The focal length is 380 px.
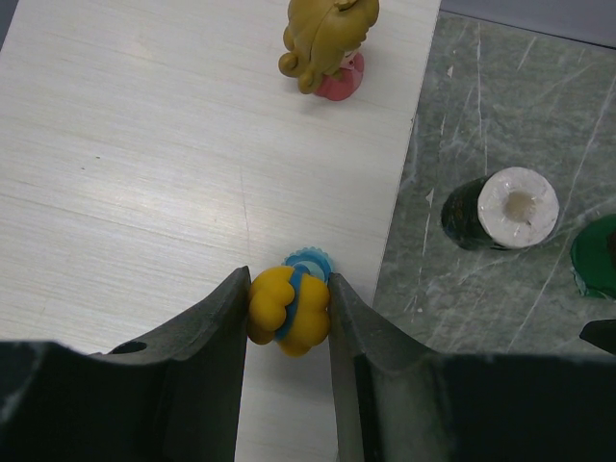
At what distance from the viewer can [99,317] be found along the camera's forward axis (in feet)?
0.552

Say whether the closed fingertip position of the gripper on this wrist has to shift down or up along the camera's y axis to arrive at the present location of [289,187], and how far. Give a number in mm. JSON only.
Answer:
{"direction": "up", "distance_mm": 40}

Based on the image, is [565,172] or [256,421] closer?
[256,421]

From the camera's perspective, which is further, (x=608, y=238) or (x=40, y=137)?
(x=608, y=238)

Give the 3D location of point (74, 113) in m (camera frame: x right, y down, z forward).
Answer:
(-0.109, -0.057, 0.175)

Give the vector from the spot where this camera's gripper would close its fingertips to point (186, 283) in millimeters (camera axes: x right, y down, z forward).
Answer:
(-49, 5, 23)

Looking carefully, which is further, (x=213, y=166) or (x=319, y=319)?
(x=213, y=166)

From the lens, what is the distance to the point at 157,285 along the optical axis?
0.171 m

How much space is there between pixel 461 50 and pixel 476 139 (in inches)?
5.51

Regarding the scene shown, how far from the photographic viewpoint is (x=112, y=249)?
0.171 metres

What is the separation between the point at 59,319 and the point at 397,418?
0.172 meters

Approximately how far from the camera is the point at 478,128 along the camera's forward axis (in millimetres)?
561

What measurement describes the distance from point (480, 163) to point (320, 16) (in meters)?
0.490

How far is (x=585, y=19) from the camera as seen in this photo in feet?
1.815

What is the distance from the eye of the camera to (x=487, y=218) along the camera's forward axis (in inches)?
17.39

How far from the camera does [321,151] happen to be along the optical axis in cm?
18.3

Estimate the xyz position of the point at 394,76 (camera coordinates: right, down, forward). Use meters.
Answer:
(0.044, -0.079, 0.189)

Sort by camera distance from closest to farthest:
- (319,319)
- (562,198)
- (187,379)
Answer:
(187,379) → (319,319) → (562,198)

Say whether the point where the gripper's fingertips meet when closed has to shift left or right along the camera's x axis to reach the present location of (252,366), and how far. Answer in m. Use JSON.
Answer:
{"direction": "left", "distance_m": 0.019}

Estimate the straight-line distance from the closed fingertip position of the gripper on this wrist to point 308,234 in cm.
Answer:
3.4

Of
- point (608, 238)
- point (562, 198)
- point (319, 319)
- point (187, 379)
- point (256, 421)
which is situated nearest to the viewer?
point (187, 379)

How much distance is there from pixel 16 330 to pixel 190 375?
5.70 inches

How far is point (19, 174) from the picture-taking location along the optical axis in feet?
0.561

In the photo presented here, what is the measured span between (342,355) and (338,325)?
0.036 feet

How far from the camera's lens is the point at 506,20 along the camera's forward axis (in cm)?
58.0

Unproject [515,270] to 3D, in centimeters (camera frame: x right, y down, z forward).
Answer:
(30.5, 5.5, 54.6)

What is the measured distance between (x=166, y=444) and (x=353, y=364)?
0.035 m
